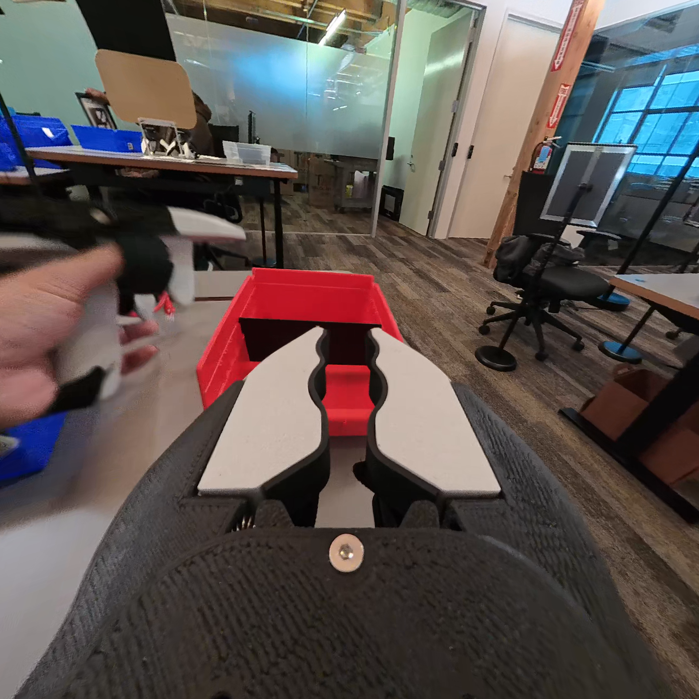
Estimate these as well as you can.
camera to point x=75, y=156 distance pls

1.31 metres

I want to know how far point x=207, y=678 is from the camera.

0.04 metres

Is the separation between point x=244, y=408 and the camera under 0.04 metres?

no

